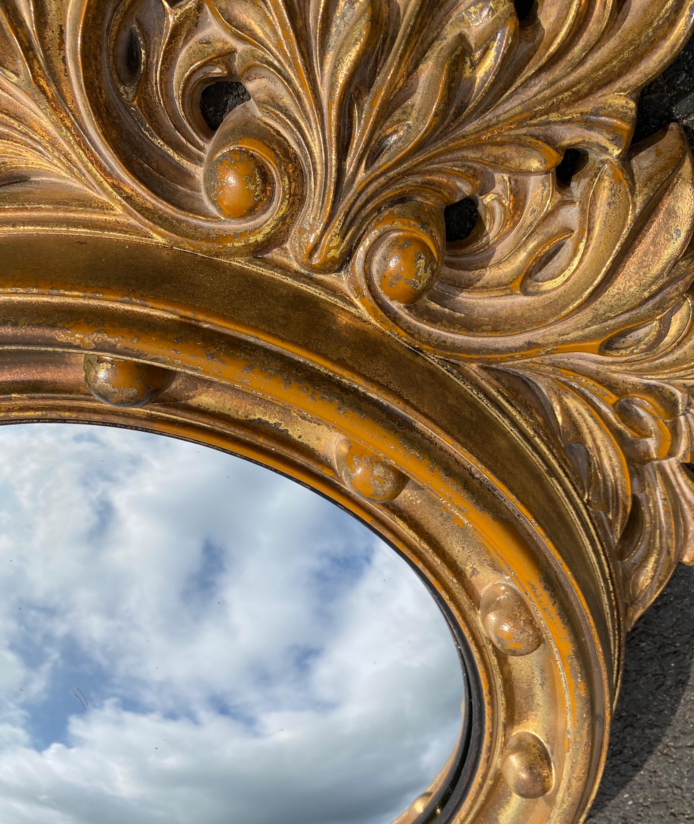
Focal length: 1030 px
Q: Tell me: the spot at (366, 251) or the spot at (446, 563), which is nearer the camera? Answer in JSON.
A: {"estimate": "spot at (366, 251)"}
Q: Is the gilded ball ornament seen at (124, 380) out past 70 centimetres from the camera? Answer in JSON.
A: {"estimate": false}
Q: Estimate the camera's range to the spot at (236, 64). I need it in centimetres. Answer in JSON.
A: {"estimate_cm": 34.1}
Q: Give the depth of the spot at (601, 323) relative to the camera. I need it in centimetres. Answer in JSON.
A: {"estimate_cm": 37.1}
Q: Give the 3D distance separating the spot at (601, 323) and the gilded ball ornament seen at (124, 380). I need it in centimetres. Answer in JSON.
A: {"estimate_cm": 17.6}
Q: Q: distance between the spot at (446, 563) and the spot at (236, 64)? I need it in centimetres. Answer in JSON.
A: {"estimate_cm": 21.0}
